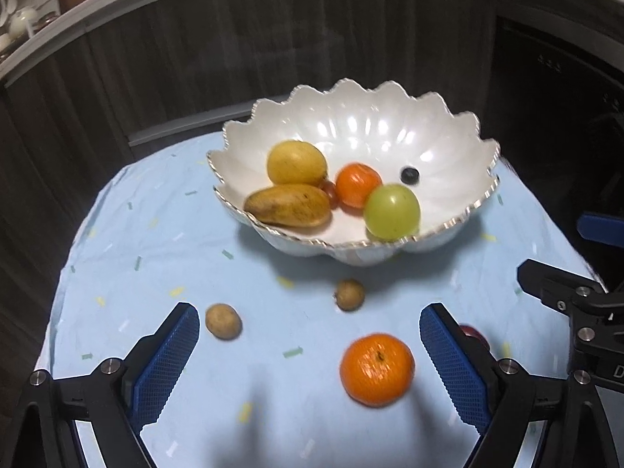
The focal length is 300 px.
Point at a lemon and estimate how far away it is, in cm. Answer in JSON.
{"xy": [297, 163], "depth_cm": 26.9}
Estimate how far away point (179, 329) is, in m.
0.089
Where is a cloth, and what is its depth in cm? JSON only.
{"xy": [198, 234], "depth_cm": 28.8}
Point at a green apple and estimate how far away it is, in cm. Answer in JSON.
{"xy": [392, 212], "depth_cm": 22.5}
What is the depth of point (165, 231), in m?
0.295
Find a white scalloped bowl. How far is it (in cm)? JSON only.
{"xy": [446, 148], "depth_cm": 30.1}
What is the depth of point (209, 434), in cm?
15.4
